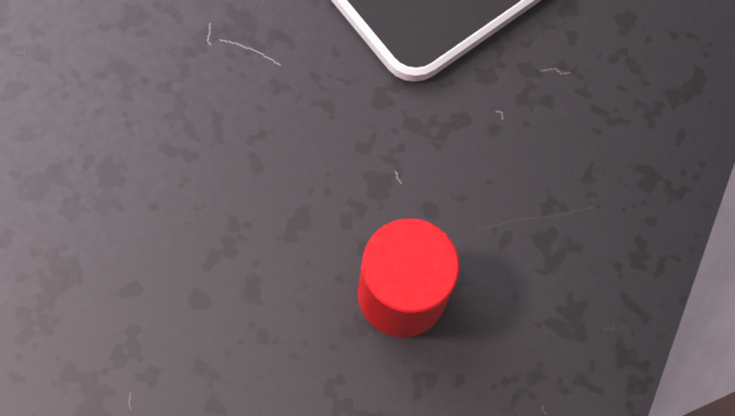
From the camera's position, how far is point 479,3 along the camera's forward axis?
1.298 ft

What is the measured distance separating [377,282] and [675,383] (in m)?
0.09

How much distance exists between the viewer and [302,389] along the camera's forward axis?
1.189 ft

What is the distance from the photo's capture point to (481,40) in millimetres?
397

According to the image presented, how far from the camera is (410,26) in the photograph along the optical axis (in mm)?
392

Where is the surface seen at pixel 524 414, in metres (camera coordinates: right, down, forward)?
(0.048, 0.063, 0.363)

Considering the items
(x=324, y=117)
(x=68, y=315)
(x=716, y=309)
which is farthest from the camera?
(x=324, y=117)

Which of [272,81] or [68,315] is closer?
[68,315]

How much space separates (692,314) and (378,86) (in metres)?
0.12

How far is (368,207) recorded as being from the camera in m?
0.38

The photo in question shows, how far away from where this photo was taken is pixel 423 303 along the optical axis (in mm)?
335

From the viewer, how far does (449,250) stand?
0.34 meters

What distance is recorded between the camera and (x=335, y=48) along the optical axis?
397 mm

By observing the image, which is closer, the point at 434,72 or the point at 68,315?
the point at 68,315

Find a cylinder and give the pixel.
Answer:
[406,276]

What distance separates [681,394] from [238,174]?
0.15 m

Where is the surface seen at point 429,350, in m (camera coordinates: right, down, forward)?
(0.019, 0.044, 0.368)
